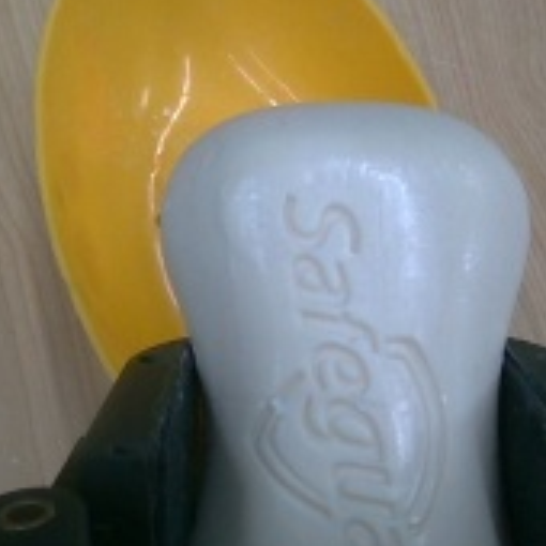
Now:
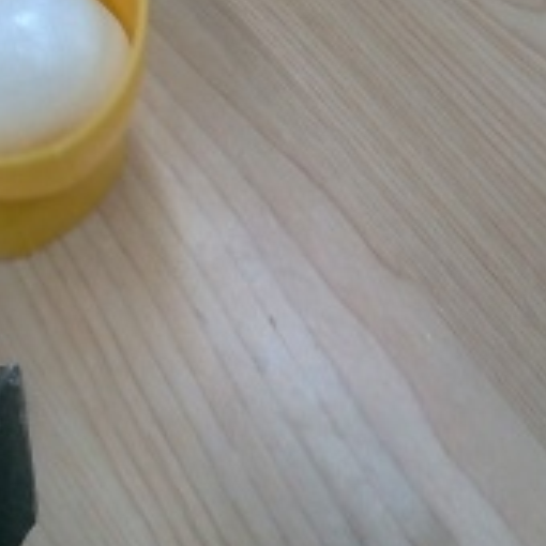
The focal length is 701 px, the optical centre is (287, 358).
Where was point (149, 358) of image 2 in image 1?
out of view
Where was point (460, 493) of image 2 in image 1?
out of view
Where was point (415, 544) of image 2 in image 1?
out of view
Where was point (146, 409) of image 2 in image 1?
out of view
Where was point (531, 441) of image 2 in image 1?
out of view
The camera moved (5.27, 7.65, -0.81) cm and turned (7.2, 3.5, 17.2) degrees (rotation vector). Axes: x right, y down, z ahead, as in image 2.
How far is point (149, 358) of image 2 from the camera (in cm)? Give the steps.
Match in image 1: out of view, so can't triangulate
Depth ≈ 16.4 cm
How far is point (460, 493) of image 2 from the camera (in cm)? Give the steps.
Match in image 1: out of view, so can't triangulate
Depth ≈ 15.5 cm
